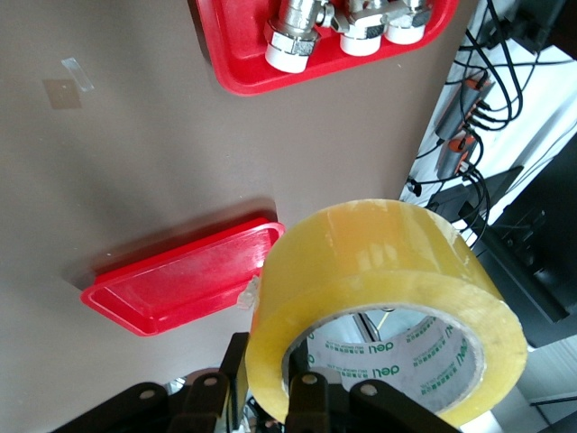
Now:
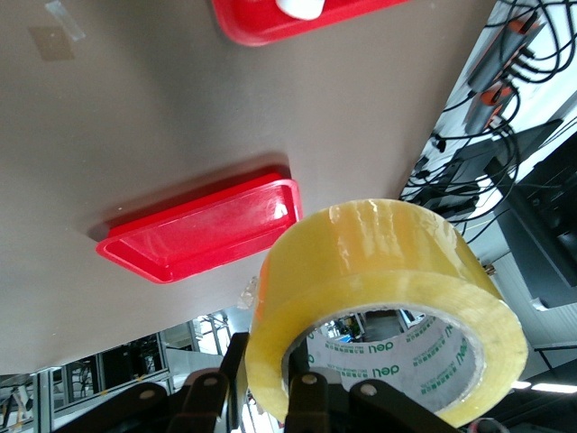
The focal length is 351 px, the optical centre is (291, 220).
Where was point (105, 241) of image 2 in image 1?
[91, 288]
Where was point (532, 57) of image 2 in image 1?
[488, 109]
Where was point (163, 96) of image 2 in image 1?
[160, 142]
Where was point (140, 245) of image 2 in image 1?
[125, 294]
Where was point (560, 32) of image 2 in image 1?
[508, 88]
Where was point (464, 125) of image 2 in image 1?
[436, 171]
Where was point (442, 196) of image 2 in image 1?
hidden
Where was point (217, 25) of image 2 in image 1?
[213, 79]
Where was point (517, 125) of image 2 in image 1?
[483, 172]
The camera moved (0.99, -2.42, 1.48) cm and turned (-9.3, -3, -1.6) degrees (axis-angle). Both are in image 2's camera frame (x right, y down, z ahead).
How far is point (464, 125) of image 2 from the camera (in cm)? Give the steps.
Match in image 1: (436, 171)
Lens distortion: small
With the camera's turn undone = (436, 171) rotated by (9.3, 3, 1.6) degrees = (466, 114)
Parallax in y = 114 − 125 = -11 px
Pixels from centre = 114 − 220 = -106 px
Depth = (focal length × move down − pixels from centre × move ahead) / parallax = (351 × (-2.42) − (-106) × 1.48) / (-11) = (-849.42 − (-156.88)) / (-11) = -692.54 / (-11) = 63.0 cm
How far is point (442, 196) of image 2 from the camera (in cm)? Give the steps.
Match in image 1: hidden, so can't triangulate
Depth ≈ 84.1 cm
